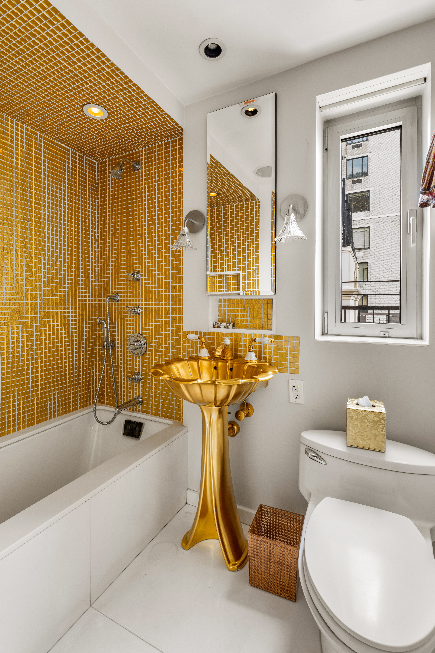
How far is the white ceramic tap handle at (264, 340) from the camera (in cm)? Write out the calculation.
Endpoints: (255, 338), (273, 341)
True size ≈ 8.6 cm
Size in pixels = √((273 − 255)² + (341 − 338)²) = 18 px
Focal length ≈ 290 px
Depth = focal length × true size ÷ size in pixels = 290 × 8.6 ÷ 18 = 138.6 cm
